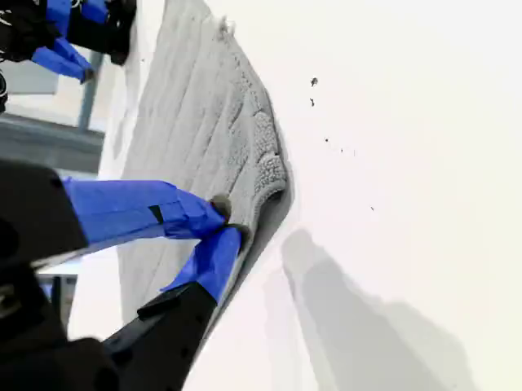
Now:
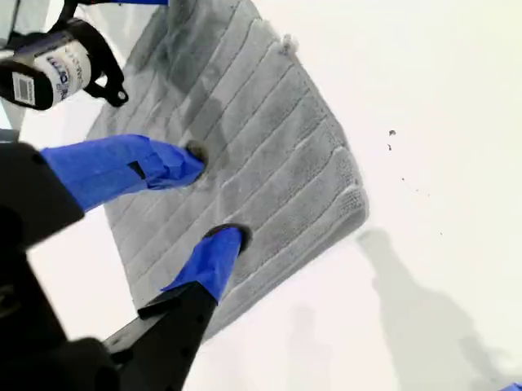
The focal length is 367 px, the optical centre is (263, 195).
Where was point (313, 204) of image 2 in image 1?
[244, 197]
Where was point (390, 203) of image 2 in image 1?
[314, 170]
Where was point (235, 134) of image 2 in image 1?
[191, 144]
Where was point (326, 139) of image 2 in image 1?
[249, 111]
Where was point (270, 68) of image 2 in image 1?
[213, 60]
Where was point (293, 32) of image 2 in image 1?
[229, 12]
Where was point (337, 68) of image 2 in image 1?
[260, 27]
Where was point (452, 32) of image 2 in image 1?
out of view
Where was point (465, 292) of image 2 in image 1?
[415, 289]
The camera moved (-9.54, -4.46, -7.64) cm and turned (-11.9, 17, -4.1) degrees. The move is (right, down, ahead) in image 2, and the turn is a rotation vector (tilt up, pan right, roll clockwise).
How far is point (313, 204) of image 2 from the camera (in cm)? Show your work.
In image 1: (244, 197)
Lens distortion: small
Corrected for the turn = (244, 197) rotated by (11.9, -17, 4.1) degrees = (130, 111)
Parallax in x = 130 - 313 = -183 px
Pixels from centre = 130 - 263 = -133 px
Depth = (focal length * move right - pixels from centre * move ahead) / parallax = (367 * (-9.54) - (-133) * (-7.64)) / (-183) = (-3501.18 - 1016.12) / (-183) = -4517.3 / (-183) = 24.7 cm
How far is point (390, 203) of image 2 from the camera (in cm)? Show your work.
In image 1: (314, 170)
Lens distortion: small
Corrected for the turn = (314, 170) rotated by (11.9, -17, 4.1) degrees = (208, 90)
Parallax in x = 208 - 390 = -182 px
Pixels from centre = 208 - 263 = -55 px
Depth = (focal length * move right - pixels from centre * move ahead) / parallax = (367 * (-9.54) - (-55) * (-7.64)) / (-182) = (-3501.18 - 420.2) / (-182) = -3921.38 / (-182) = 21.5 cm
